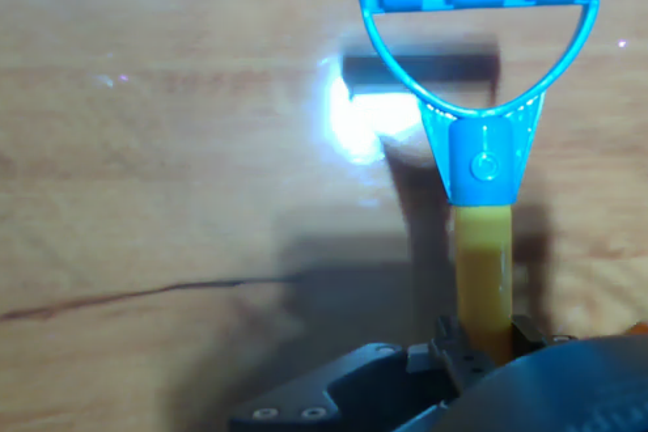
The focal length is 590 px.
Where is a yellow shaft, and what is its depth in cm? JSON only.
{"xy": [482, 223], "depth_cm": 15.7}
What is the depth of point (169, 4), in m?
0.29
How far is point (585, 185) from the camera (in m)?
0.31
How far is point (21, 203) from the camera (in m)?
0.29
